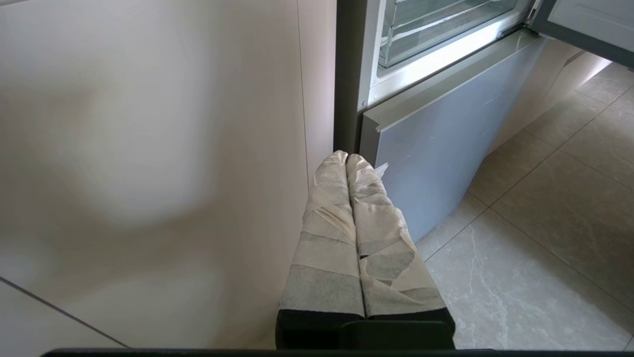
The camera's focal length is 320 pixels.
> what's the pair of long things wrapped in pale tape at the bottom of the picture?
those are the gripper's two fingers.
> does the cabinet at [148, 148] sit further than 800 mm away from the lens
no
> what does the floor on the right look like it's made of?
it looks like grey stone or ceramic tile.
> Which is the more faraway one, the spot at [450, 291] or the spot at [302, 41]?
spot at [450, 291]
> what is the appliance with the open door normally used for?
it's normally used for keeping food and drinks cold.
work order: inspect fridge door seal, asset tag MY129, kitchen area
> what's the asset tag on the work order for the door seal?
it's MY129.
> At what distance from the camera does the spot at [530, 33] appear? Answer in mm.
810
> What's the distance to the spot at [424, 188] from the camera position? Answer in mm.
915
